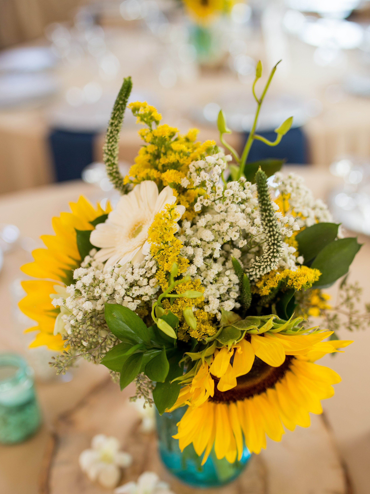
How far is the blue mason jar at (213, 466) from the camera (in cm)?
68.6
